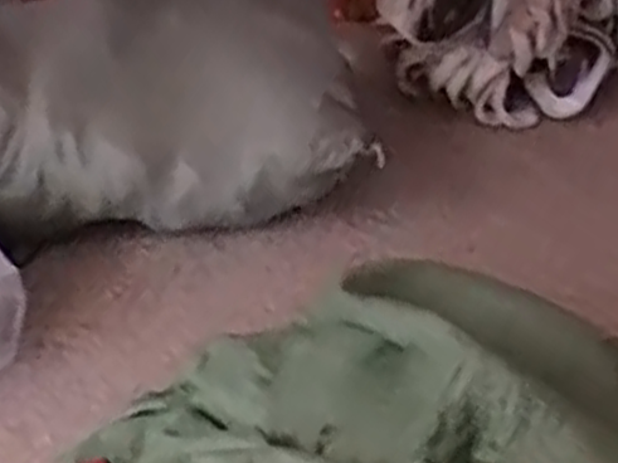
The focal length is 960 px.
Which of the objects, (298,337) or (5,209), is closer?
(298,337)

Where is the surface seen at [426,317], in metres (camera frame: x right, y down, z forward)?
(0.097, 0.072, 0.798)

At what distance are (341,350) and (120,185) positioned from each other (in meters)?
0.536

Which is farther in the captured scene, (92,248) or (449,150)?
(449,150)

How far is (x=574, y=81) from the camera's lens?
1678 mm

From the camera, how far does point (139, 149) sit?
1453 millimetres

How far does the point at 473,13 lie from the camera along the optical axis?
164.9 cm

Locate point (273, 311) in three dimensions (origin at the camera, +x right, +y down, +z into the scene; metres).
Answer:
(-0.048, 0.108, 1.283)

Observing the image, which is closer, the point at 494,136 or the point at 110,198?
the point at 110,198

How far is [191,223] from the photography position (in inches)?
56.33

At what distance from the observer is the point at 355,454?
2.701 ft

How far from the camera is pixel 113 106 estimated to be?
1.466 metres

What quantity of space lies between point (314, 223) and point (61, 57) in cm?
48.4

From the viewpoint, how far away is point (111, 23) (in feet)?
4.915

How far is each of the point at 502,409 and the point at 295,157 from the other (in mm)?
669

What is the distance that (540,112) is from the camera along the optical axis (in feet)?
5.466

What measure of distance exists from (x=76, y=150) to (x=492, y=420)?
80.5cm

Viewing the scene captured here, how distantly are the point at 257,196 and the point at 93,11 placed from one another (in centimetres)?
42.8

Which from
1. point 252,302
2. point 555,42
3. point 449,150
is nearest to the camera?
point 252,302

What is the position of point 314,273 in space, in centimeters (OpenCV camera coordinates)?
(0.7, 6.0, 135.0)

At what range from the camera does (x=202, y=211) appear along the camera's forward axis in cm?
142.5

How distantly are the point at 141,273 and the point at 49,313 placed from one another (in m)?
0.150

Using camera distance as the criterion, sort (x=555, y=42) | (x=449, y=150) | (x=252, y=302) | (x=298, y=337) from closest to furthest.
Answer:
(x=298, y=337), (x=252, y=302), (x=555, y=42), (x=449, y=150)
